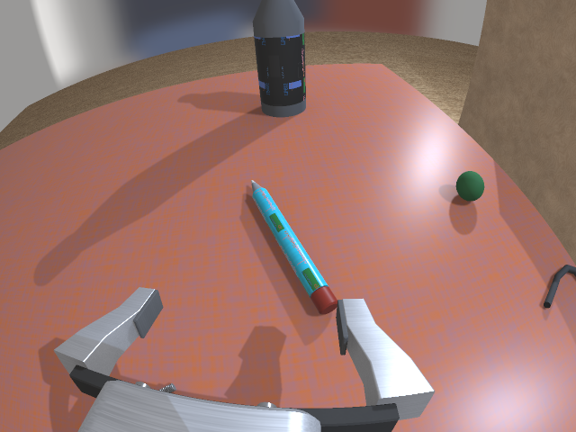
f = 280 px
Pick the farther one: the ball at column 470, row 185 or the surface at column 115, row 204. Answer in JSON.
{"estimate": "surface at column 115, row 204"}
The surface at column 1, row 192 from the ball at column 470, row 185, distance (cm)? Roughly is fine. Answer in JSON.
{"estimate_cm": 63}
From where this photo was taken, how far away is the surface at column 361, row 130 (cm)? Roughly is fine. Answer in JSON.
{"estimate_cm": 30}
